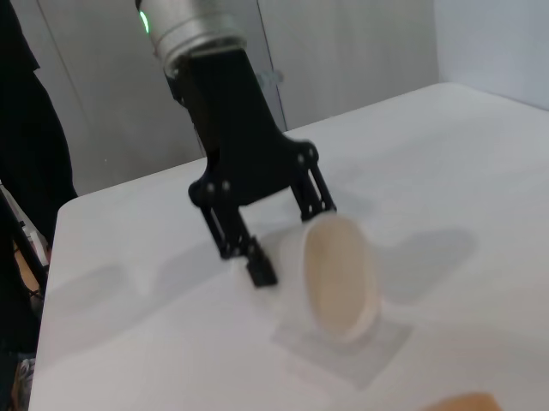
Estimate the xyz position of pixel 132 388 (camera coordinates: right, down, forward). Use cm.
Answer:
(-10.3, 12.7, 36.6)

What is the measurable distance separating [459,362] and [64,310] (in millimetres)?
333

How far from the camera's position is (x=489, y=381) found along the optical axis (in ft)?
1.031

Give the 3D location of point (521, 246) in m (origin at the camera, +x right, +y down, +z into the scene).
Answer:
(0.194, 0.032, 0.421)

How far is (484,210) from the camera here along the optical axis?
0.477 metres

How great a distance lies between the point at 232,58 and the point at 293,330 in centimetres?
19.9

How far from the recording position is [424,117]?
697mm

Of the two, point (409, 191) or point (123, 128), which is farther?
point (123, 128)

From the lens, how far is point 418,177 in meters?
0.556

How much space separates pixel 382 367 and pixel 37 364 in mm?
266

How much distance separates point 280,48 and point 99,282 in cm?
146.2

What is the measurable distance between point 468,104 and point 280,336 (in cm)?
47.6

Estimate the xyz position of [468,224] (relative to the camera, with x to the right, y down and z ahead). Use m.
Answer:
(0.166, 0.016, 0.461)

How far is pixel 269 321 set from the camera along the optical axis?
0.399 metres

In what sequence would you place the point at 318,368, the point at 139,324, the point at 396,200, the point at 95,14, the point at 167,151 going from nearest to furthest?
1. the point at 318,368
2. the point at 139,324
3. the point at 396,200
4. the point at 95,14
5. the point at 167,151

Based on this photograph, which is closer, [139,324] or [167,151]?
[139,324]

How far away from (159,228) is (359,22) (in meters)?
0.923

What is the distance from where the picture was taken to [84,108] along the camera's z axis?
6.061 ft

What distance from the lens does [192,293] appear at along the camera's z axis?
0.451 metres

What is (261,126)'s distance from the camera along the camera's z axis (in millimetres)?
319

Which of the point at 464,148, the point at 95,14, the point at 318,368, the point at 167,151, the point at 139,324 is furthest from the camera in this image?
the point at 167,151

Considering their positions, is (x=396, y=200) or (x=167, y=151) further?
(x=167, y=151)

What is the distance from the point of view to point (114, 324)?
17.09 inches
